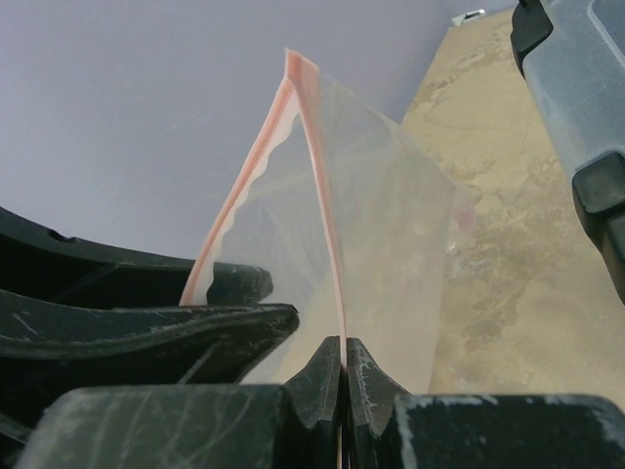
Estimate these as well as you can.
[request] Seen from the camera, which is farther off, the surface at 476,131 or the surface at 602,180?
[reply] surface at 476,131
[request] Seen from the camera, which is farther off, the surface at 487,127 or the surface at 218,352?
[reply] surface at 487,127
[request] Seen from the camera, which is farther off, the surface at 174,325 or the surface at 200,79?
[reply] surface at 200,79
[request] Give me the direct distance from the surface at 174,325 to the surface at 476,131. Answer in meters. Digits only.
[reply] 0.453
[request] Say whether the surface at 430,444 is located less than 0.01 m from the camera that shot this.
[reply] No
